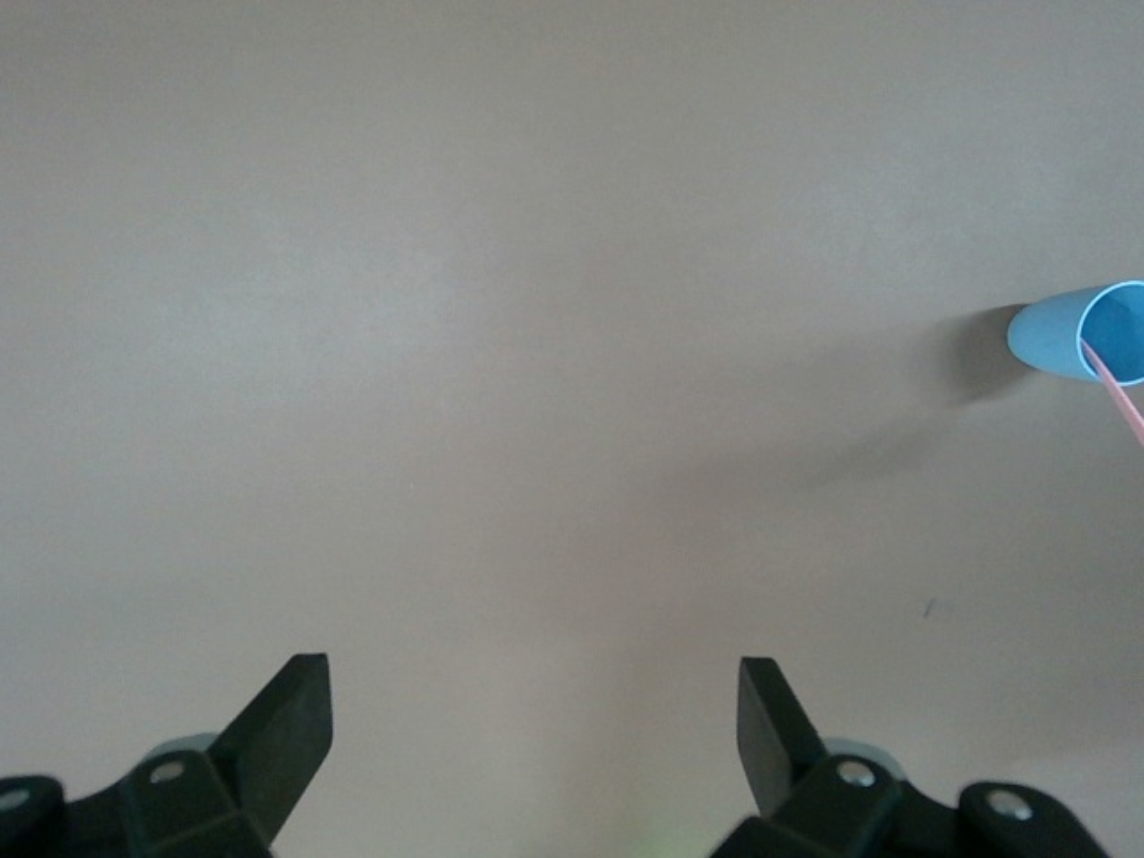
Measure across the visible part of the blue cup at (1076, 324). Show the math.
True span ≈ 7.0 cm
Edge pixels: (1076, 290), (1076, 378)
Apparent span = 378 − 290 = 88 px
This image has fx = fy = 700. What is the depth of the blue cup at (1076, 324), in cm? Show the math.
Depth = focal length × true span ÷ apparent span = 700 × 7.0 ÷ 88 = 55.7 cm
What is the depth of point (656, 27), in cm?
57.4
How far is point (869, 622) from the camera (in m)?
0.656
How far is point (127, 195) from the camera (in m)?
0.586
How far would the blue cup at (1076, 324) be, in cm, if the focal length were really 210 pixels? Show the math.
Depth = focal length × true span ÷ apparent span = 210 × 7.0 ÷ 88 = 16.7 cm
